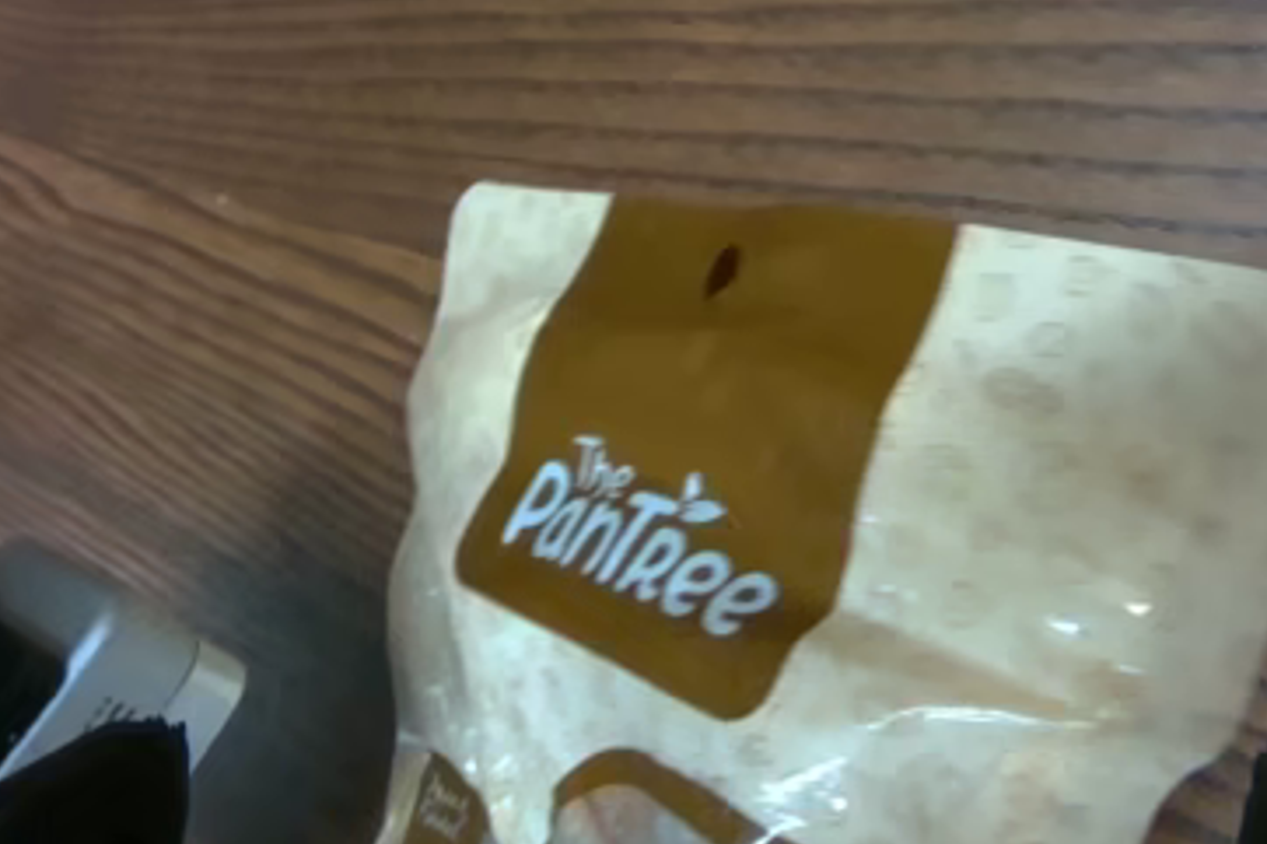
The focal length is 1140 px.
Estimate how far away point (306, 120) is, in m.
0.238
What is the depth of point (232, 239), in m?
0.247
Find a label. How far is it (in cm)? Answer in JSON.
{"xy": [663, 527], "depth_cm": 17.0}
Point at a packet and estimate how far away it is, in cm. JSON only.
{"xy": [873, 467], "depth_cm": 15.9}
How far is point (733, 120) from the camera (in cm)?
18.8
